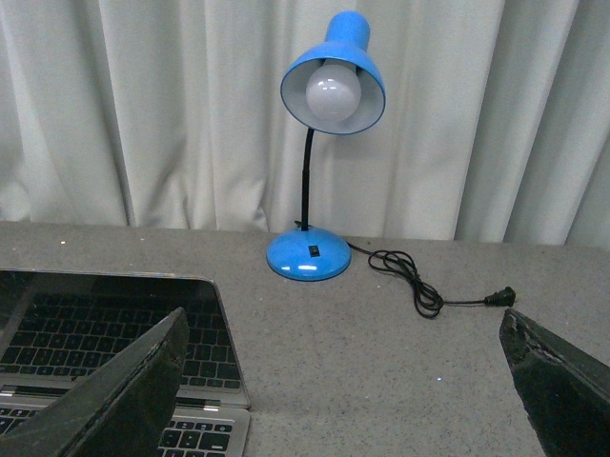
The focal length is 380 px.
the blue desk lamp @ (334,90) distance (gripper tips): 13.2 inches.
